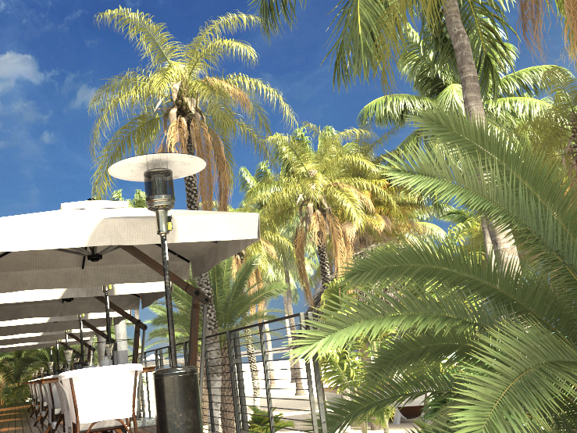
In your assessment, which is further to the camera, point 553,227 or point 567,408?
point 567,408

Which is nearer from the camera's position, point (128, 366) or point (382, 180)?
point (128, 366)

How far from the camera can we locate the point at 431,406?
1082 cm

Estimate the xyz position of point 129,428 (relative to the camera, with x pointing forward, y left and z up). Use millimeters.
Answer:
(5381, 1251, -1665)

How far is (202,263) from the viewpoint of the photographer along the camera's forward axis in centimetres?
731

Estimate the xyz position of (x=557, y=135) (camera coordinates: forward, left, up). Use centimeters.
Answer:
(1958, -743, 224)

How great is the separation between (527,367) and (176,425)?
220 centimetres

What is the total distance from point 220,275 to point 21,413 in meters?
6.88

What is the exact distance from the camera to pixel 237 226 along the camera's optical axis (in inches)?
218

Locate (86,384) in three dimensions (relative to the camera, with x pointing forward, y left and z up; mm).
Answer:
(4896, 1449, -1206)

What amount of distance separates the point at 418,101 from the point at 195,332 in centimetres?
2460

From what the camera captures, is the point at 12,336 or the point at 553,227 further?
the point at 12,336

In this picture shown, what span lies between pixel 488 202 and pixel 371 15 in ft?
29.0

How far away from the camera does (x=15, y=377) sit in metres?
30.9

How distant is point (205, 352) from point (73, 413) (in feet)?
7.05

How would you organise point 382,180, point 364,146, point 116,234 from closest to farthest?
point 116,234
point 382,180
point 364,146

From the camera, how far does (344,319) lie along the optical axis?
4672 mm

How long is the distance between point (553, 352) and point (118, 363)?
3.67 metres

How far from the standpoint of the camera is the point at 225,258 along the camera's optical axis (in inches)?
257

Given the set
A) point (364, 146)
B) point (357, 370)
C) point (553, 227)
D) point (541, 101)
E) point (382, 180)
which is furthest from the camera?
point (364, 146)

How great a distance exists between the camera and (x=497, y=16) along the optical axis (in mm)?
14765

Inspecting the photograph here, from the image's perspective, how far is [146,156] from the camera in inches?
185

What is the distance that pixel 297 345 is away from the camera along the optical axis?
24498 millimetres
